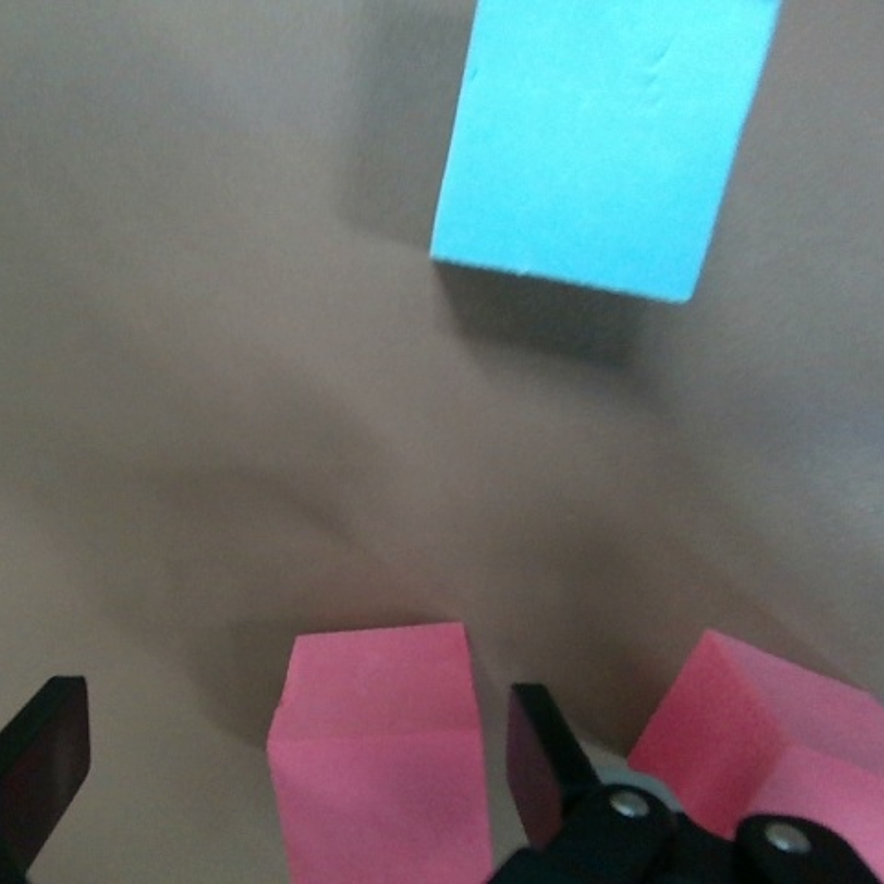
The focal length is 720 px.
Operator: To get the light blue block at <603, 109> sliding away from the red block at <378, 768>, which side of it do I hit, left or right, camera view?
Robot: left
Operator: Tap the red block at <378, 768> on its side nearest the light blue block at <603, 109>. Does it scoot left or right as the camera sees it?
Robot: left
Operator: If the picture were flipped upside down, would the red block at <378, 768> be below the light blue block at <603, 109>?
Robot: no
